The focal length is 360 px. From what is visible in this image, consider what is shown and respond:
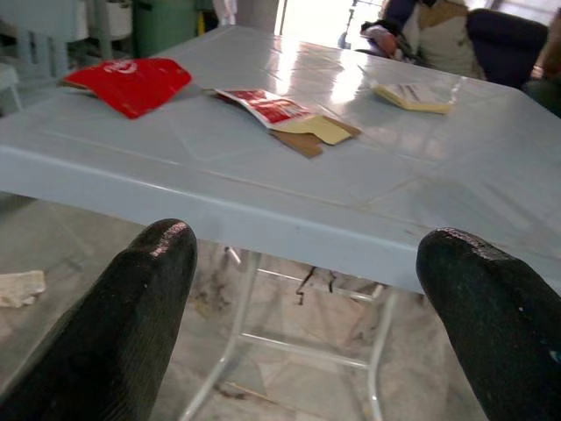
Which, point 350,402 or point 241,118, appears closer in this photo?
point 241,118

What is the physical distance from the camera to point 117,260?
7.5cm

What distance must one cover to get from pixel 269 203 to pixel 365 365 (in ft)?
2.35

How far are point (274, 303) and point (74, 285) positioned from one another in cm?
58.9

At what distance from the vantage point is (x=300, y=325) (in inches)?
41.77

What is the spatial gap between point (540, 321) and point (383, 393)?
1.02 metres

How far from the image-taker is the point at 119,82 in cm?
36.5

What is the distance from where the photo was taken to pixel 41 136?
1.014 ft

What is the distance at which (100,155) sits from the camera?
0.31m

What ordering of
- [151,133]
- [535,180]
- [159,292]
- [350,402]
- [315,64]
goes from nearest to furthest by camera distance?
[159,292]
[151,133]
[535,180]
[315,64]
[350,402]

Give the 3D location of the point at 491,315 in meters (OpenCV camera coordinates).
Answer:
(0.043, 0.022, 0.073)

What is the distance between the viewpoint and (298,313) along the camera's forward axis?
1.09m

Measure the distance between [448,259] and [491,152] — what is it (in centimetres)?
47.3

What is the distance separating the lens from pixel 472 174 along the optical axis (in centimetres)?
41.2

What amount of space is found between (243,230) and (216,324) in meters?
0.83

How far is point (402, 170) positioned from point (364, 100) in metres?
0.23

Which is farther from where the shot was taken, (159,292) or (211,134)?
(211,134)

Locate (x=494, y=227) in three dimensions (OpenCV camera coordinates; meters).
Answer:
(0.193, 0.019, 0.323)

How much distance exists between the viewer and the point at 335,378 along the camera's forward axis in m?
0.95

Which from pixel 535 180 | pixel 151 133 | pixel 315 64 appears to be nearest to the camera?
pixel 151 133

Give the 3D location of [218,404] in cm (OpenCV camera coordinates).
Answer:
(-15.4, 48.1, 86.6)

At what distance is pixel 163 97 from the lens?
38.7 centimetres
